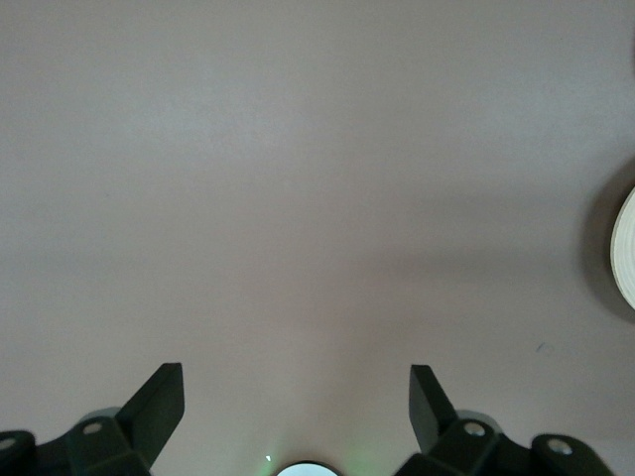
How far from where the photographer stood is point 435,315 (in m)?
0.631

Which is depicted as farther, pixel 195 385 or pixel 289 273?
pixel 195 385

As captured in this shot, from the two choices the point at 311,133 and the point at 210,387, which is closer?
the point at 311,133

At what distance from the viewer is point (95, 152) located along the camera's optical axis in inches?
23.64

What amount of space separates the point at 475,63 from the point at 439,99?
69 mm

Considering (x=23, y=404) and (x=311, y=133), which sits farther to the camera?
(x=23, y=404)

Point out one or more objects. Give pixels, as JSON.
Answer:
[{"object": "plate", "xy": [625, 249]}]

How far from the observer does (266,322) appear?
0.649m

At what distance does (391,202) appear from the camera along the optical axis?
59.2 cm

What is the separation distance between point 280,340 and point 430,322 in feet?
0.829

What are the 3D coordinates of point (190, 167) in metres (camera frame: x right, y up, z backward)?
(-0.202, 0.117, -0.598)

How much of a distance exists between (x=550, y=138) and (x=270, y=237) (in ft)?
1.462

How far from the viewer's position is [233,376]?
2.216 feet

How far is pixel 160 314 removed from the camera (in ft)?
2.155

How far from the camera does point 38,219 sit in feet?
2.067

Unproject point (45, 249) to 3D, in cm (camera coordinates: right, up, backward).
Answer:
(-46.4, -1.2, -64.1)

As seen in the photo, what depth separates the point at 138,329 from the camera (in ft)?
2.182

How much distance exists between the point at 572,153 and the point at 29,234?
2.859 feet
